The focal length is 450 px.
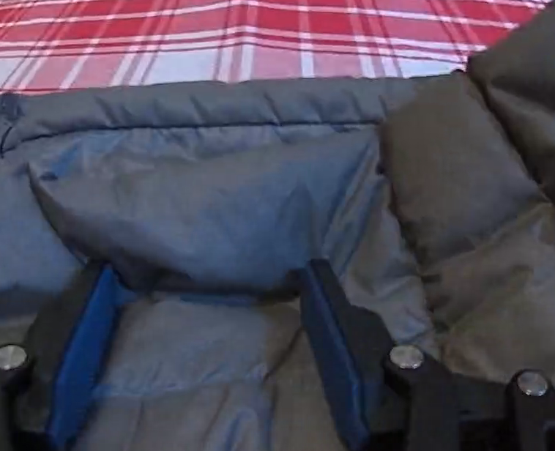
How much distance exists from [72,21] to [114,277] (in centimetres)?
30.7

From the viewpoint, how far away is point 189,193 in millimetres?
110

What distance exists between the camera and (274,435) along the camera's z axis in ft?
0.29

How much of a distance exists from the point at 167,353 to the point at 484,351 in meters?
0.07

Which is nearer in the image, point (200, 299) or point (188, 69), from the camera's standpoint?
point (200, 299)

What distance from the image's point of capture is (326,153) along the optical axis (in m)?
0.12

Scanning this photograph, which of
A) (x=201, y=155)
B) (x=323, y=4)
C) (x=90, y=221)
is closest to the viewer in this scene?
(x=90, y=221)

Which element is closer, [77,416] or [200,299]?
[77,416]

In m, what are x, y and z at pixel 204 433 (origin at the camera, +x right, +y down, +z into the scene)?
(-0.013, 0.044, 0.086)

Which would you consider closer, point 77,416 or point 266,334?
point 77,416

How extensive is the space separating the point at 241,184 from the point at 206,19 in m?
0.24

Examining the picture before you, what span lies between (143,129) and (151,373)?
0.07m

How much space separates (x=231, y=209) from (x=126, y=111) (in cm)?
4.8

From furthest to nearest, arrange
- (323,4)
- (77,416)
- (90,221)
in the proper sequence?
(323,4)
(90,221)
(77,416)

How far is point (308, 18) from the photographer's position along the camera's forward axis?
29.3cm

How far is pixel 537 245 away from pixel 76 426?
4.28 inches

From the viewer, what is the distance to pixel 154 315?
0.11 m

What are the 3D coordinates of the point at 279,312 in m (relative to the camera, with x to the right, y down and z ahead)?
(0.001, 0.022, 0.114)

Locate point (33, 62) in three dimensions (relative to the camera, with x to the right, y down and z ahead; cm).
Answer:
(-17.8, -11.7, 27.8)

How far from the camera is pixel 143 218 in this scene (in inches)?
4.14

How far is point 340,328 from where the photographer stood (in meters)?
0.09

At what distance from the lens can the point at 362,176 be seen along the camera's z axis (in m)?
0.13

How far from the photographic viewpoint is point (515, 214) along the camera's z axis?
0.344ft
